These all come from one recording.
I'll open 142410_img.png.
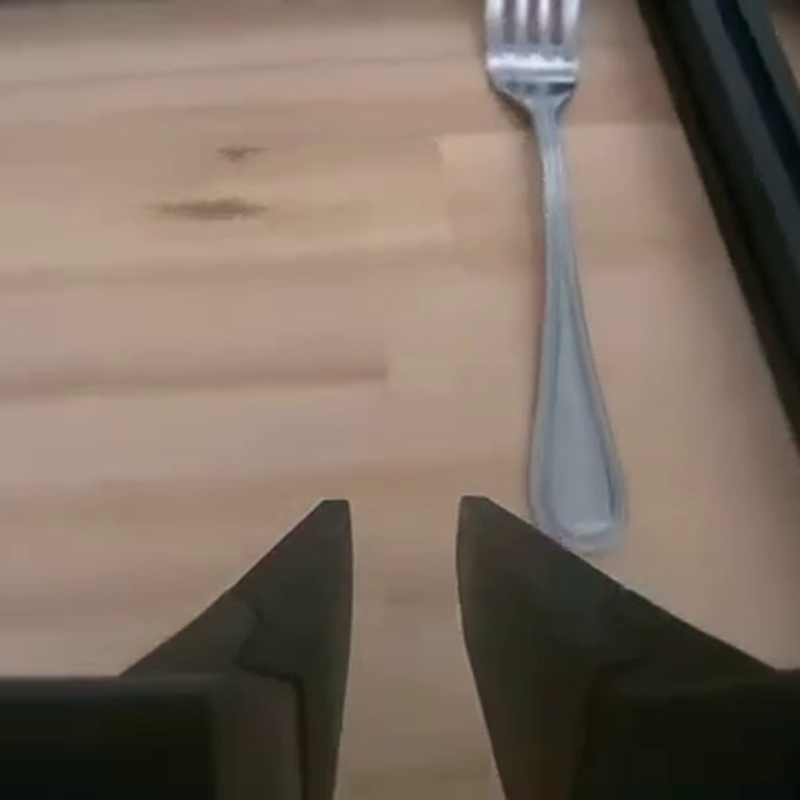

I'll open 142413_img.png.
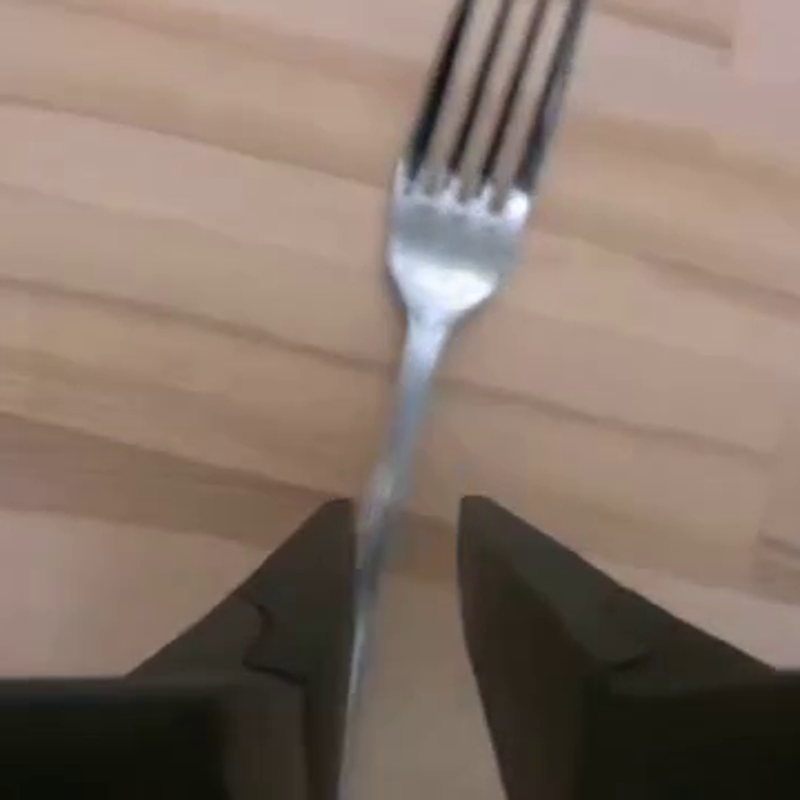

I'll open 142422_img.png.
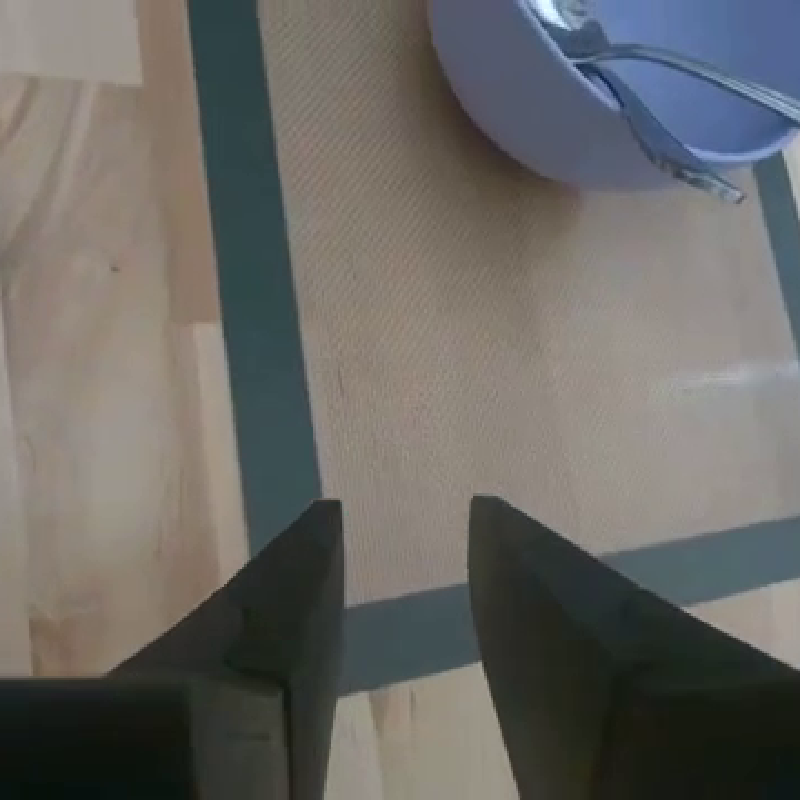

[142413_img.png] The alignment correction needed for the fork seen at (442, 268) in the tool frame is 1.0 centimeters to the right and 3.0 centimeters up.
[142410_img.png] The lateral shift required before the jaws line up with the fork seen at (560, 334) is 4.3 centimeters to the right.
